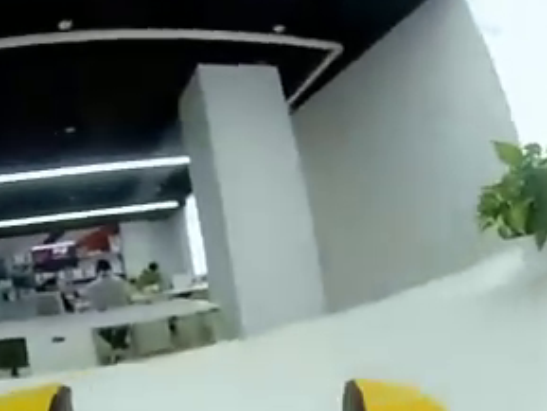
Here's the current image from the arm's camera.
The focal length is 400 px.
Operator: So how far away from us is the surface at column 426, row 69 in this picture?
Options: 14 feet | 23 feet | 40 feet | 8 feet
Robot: 8 feet
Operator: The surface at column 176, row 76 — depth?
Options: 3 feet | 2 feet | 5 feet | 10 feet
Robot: 10 feet
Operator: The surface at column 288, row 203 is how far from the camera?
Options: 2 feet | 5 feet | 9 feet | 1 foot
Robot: 9 feet
